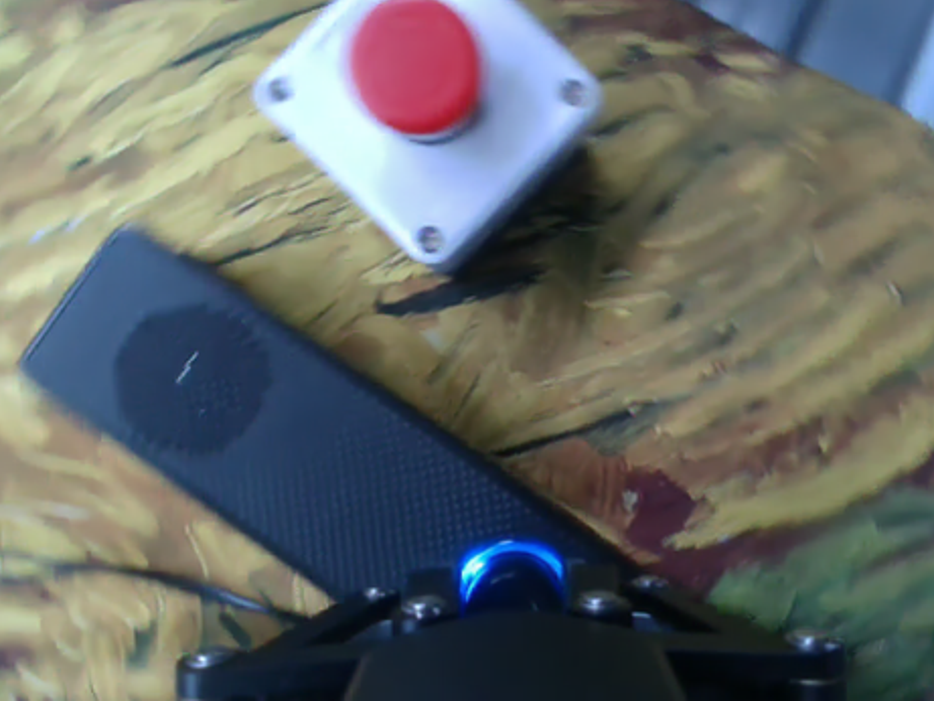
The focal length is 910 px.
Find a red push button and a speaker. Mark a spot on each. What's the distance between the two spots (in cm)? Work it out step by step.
Red push button: pixel (416, 61), depth ≈ 22.2 cm
Speaker: pixel (323, 466), depth ≈ 26.4 cm
Offset in the image plane ≈ 10.9 cm
Depth offset = 26.4 - 22.2 = 4.2 cm
Total distance = √(offset in the image plane² + depth offset²) = √(10.9² + 4.2²) = 11.7 cm
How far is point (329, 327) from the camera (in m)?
0.318
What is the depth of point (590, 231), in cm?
31.7
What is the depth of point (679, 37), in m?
0.317
